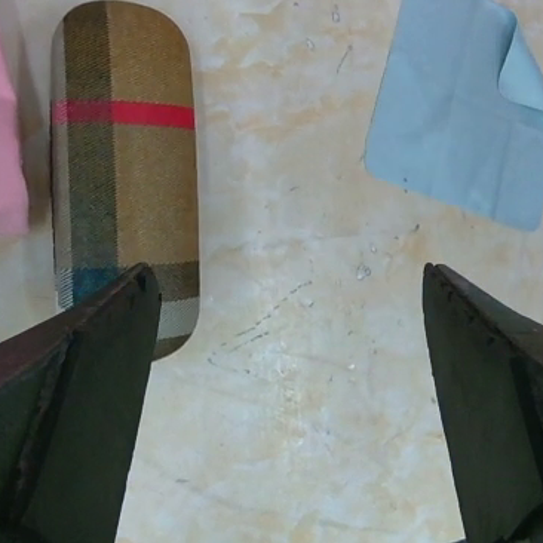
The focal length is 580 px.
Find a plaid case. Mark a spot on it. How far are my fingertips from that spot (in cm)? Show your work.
Where the fingertips would meet: at (291, 280), depth ≈ 14.9 cm
Plaid case: at (126, 168), depth ≈ 24.1 cm
Forward = object depth − fingertip depth = 24.1 − 14.9 = 9.2 cm
Right of the fingertips ≈ -6.8 cm
Down from the fingertips ≈ -3.5 cm
Distance = √(forward² + right² + down²) = √(9.2² + (-6.8)² + (-3.5)²) = 12.0 cm
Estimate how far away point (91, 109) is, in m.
0.237
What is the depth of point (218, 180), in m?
0.296
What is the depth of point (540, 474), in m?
0.079
